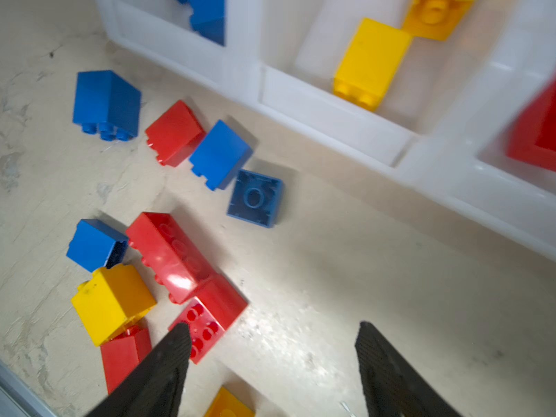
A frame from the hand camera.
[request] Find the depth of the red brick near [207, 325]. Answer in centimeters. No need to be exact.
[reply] Approximately 16 centimeters
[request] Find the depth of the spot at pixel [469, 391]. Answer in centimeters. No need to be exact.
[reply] Approximately 16 centimeters
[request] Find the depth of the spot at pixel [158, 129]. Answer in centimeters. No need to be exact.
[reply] Approximately 19 centimeters
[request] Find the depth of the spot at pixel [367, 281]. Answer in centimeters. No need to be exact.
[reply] Approximately 17 centimeters
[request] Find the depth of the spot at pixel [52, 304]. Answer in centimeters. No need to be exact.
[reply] Approximately 21 centimeters
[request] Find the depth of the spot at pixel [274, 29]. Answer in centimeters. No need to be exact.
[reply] Approximately 14 centimeters
